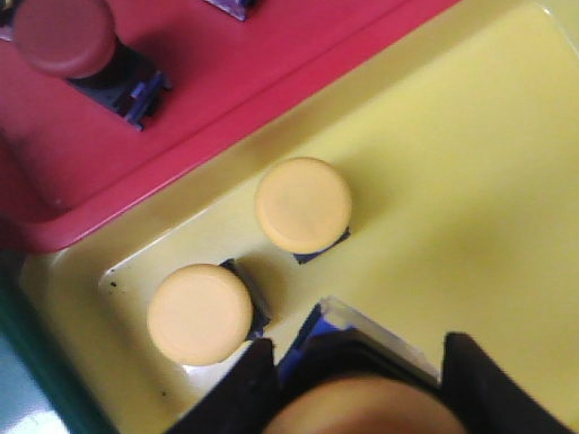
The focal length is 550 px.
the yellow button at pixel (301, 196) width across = 3.8 cm.
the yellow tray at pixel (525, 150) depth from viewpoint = 30.3 cm.
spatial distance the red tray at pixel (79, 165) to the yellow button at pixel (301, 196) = 13.9 cm.
